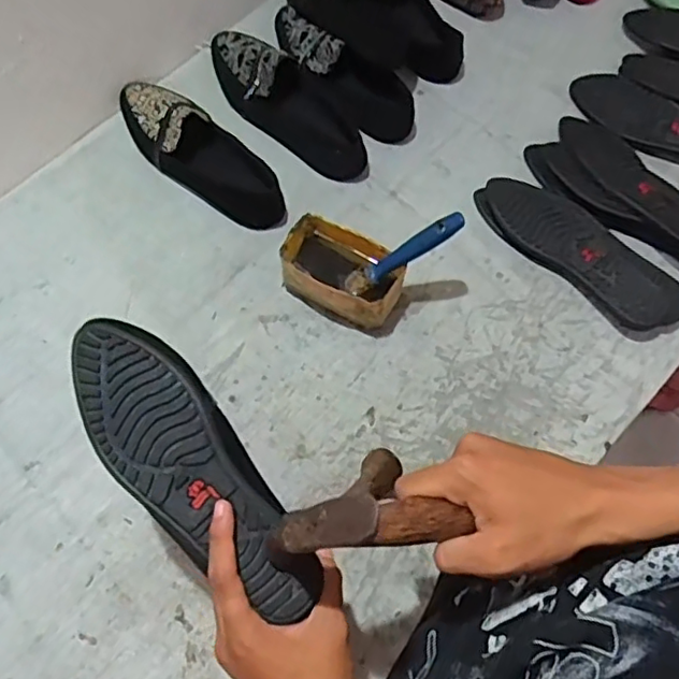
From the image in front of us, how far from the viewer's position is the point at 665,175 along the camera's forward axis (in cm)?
79.1

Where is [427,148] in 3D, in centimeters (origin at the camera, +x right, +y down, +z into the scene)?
(10.8, -23.5, 79.3)

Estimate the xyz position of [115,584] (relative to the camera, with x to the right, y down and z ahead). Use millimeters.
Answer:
(-207, 227, 594)

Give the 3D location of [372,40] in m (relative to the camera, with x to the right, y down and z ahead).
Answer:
(0.041, -0.372, 0.799)

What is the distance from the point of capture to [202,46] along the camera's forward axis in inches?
32.87

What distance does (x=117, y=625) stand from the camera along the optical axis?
58.1 cm

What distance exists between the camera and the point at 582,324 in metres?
0.709

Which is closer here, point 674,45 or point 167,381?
point 167,381

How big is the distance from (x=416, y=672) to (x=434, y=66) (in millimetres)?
692

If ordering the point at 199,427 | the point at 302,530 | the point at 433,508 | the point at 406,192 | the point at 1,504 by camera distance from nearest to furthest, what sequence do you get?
the point at 302,530, the point at 433,508, the point at 199,427, the point at 1,504, the point at 406,192

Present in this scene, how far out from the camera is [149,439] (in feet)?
1.441

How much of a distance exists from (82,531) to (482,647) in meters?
0.394

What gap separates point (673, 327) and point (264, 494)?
1.639 ft

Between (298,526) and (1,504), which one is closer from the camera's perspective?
(298,526)

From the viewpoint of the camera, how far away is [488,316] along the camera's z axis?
707 mm

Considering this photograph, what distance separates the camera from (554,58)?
0.863 metres

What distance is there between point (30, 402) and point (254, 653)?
390 mm

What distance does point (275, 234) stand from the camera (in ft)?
2.411

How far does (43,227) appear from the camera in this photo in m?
0.734

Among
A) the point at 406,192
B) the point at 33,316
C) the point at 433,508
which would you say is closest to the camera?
the point at 433,508

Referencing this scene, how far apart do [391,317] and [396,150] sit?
22.4cm

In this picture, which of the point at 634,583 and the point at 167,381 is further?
the point at 167,381

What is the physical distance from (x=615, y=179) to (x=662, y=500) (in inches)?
18.80
